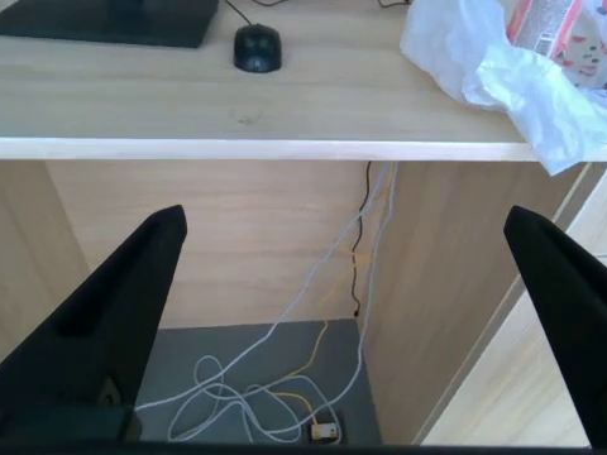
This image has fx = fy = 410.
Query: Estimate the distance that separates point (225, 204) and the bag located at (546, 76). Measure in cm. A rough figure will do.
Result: 69
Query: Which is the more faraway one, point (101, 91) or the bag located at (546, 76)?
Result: point (101, 91)
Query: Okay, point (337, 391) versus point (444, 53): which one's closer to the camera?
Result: point (444, 53)
